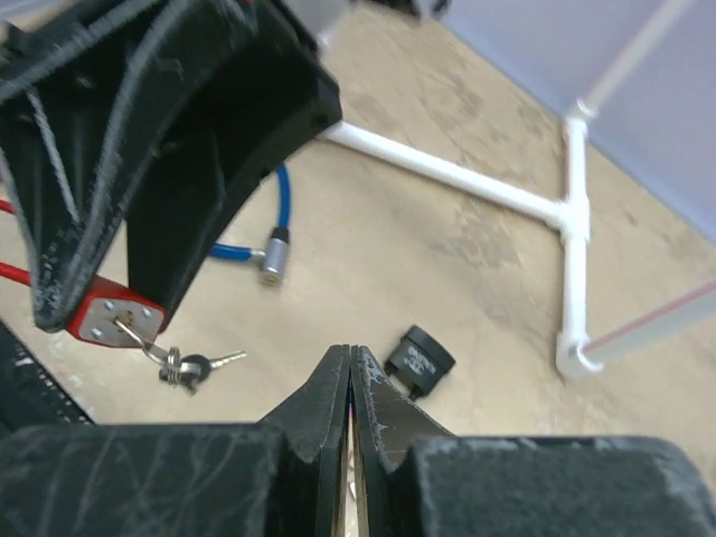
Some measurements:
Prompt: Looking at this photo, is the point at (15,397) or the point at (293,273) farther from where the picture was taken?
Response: point at (293,273)

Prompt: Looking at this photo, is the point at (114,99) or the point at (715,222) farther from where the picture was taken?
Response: point at (715,222)

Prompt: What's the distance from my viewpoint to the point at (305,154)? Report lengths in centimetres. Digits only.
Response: 57.6

